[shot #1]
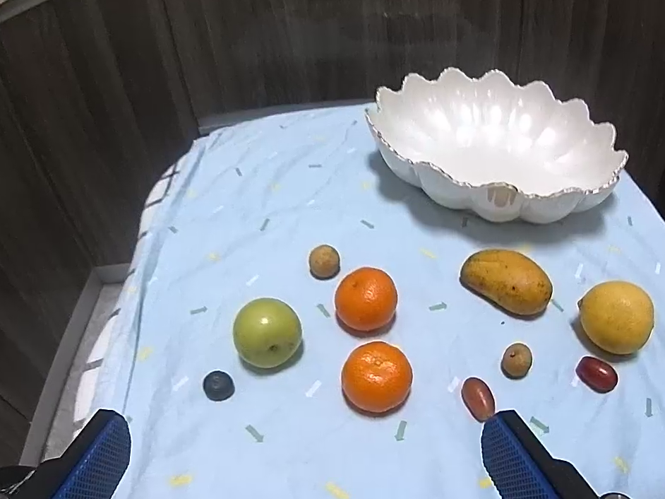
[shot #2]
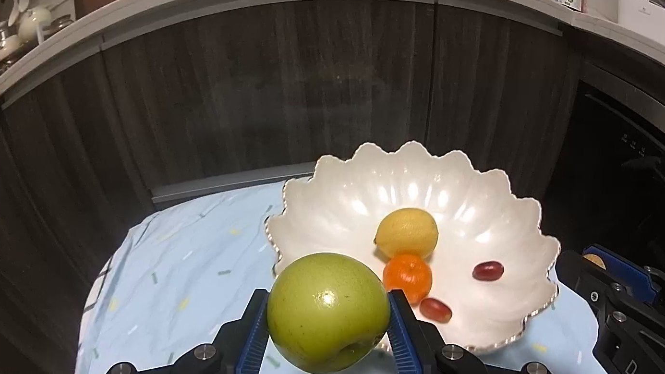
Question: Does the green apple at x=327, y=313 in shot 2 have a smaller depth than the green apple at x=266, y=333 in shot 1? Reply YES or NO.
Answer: YES

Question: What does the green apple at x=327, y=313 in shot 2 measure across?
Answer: about 4.3 cm

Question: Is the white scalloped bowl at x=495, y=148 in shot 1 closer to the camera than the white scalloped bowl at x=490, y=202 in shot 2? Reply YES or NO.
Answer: NO

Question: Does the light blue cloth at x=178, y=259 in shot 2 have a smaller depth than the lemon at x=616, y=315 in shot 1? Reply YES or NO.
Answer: NO

